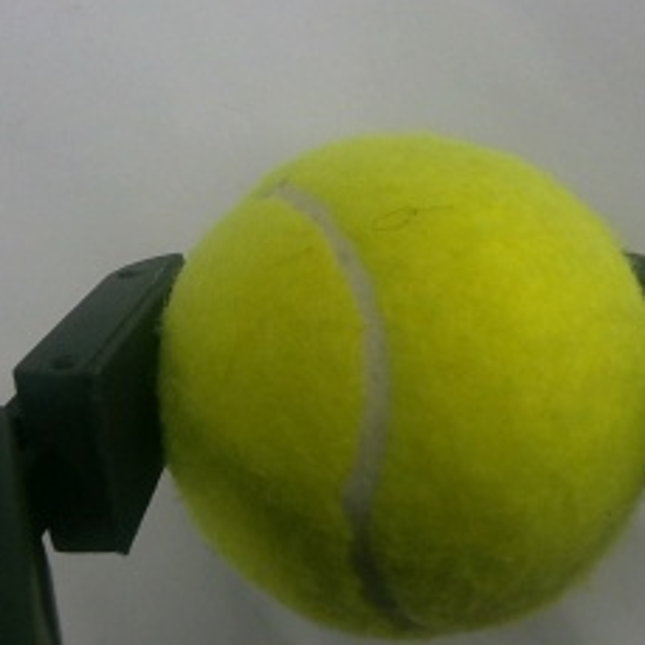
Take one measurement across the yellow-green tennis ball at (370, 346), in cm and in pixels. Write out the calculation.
Physical size: about 6.0 cm
Endpoints: (234, 210), (588, 565)
Size in the image = sqrt((588 - 234)^2 + (565 - 210)^2) = 501 px
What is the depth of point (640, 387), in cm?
7.3
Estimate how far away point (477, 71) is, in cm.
12.9
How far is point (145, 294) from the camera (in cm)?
8.9
